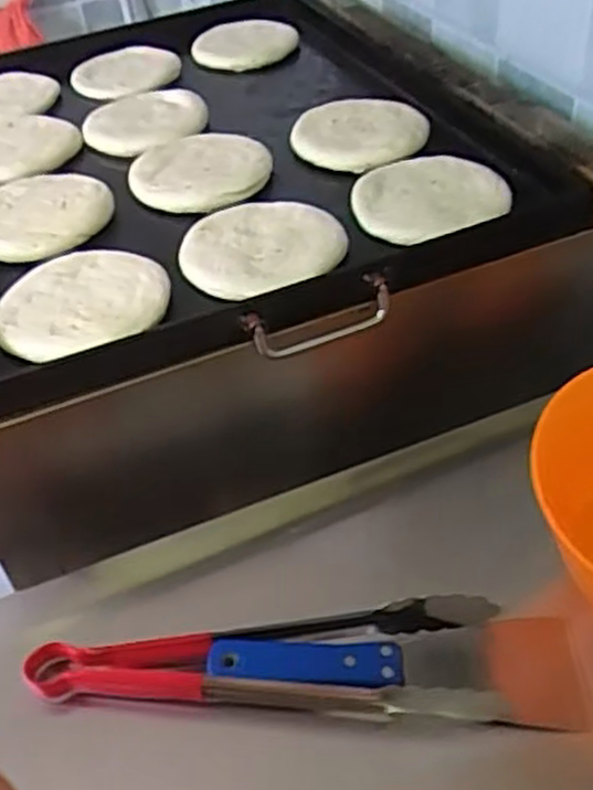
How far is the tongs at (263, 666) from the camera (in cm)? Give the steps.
Edges: (36, 693), (496, 696)
Actual span ≈ 28.7 cm
Apparent span = √((496 - 36)² + (696 - 693)²) = 460 px
Focal length ≈ 830 px
Distance = focal length × actual span / apparent span = 830 × 28.7 / 460 = 51.8 cm
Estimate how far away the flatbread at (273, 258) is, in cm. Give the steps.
Edges: (180, 272), (339, 222)
Actual span ≈ 13.4 cm
Apparent span = √((339 - 180)² + (272 - 222)²) = 167 px
Distance = focal length × actual span / apparent span = 830 × 13.4 / 167 = 66.6 cm
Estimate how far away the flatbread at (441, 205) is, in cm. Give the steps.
Edges: (356, 220), (500, 174)
Actual span ≈ 12.9 cm
Apparent span = √((500 - 356)² + (220 - 174)²) = 151 px
Distance = focal length × actual span / apparent span = 830 × 12.9 / 151 = 70.9 cm
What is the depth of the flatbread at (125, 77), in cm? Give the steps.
Edges: (71, 86), (180, 59)
Actual span ≈ 13.8 cm
Apparent span = √((180 - 71)² + (86 - 59)²) = 112 px
Distance = focal length × actual span / apparent span = 830 × 13.8 / 112 = 102.3 cm
